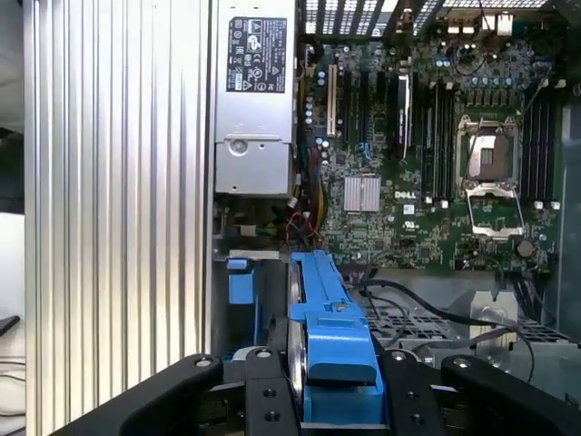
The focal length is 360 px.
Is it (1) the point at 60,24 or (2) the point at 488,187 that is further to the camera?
(1) the point at 60,24

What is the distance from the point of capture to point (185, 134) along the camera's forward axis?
480mm

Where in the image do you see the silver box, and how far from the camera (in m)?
(256, 101), 0.308 m

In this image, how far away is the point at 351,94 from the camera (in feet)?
1.480

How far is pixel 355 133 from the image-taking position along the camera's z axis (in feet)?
1.483

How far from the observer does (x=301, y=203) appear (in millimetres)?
427

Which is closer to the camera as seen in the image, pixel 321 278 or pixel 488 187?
pixel 321 278

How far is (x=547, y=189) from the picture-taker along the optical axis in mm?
446

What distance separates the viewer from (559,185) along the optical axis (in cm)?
44.6

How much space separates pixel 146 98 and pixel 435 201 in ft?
1.305

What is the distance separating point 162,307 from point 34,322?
186 mm

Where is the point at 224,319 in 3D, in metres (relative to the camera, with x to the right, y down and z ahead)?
(-0.067, 0.098, 0.367)

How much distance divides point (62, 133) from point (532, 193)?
0.622 m

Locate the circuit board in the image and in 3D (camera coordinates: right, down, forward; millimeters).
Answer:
(427, 163), at (171, -74, 446)

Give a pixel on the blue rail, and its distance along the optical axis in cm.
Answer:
(331, 337), 9.8 cm

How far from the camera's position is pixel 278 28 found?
30.5cm

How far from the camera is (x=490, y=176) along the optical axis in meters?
0.447

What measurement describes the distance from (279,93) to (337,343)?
0.256 meters

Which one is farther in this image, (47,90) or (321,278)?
(47,90)

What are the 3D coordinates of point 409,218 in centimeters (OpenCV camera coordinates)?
(15.1, -0.6, 45.2)
